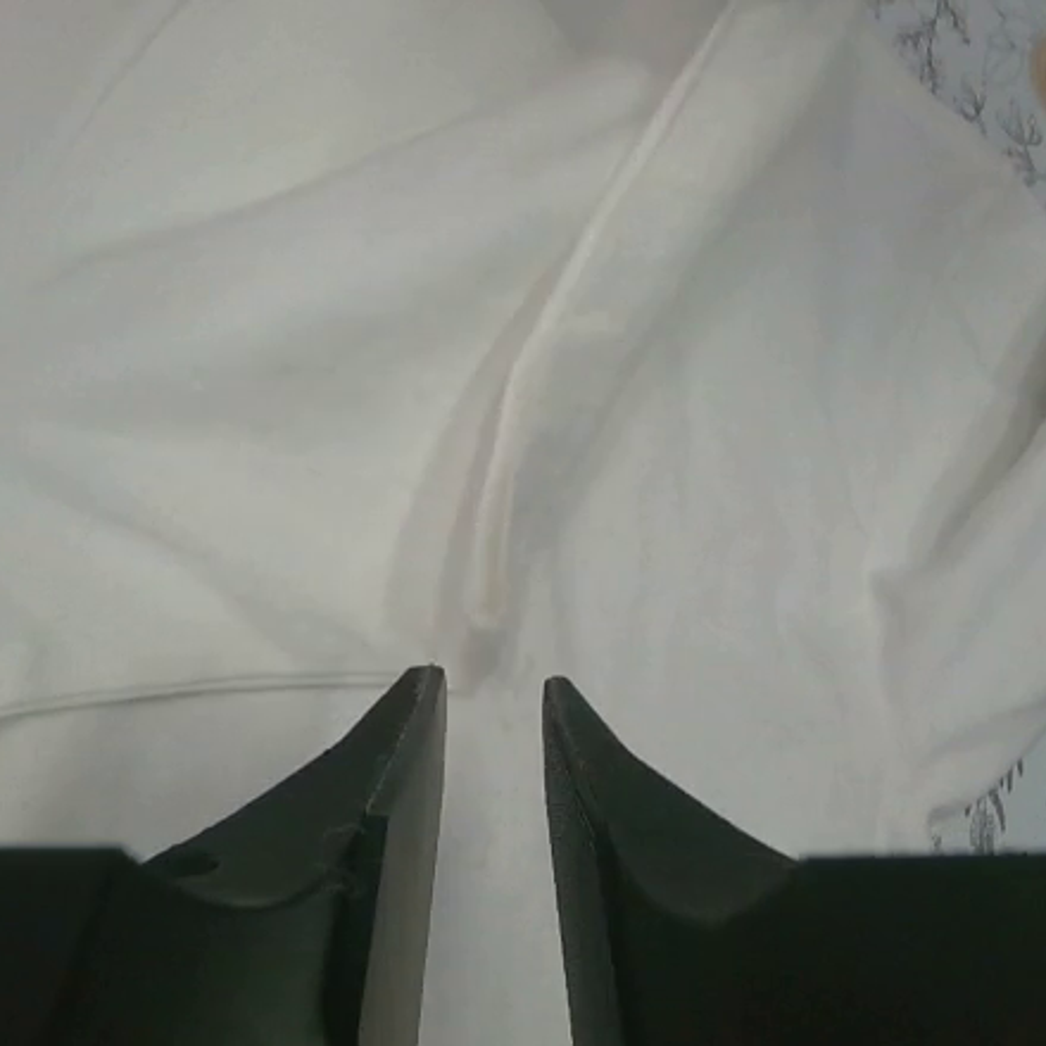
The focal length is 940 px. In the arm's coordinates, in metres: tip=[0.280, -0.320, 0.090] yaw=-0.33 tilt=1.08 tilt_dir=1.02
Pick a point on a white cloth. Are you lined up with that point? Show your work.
White cloth: pixel (379, 338)
Going straight down, the gripper lands at: (371, 704)
Gap right in the image ≈ -0.001 m
Gap up in the image ≈ 0.089 m
Image right, in the arm's axes = (cos(yaw), sin(yaw)) = (cos(-0.33), sin(-0.33)) = (0.946, -0.324)
Image up, in the arm's axes = (-sin(yaw), cos(yaw)) = (0.324, 0.946)
Move = gap right × image right + gap up × image up = -0.001 × (0.946, -0.324) + 0.089 × (0.324, 0.946) = (0.028, 0.085) m
Goal = tip + move = (0.280, -0.320) + (0.028, 0.085) = (0.308, -0.235) m
Distance to move = √(0.028² + 0.085²) = 0.089 m
Lined up (within 0.02 m)? 0.089 ≥ 0.02, so no
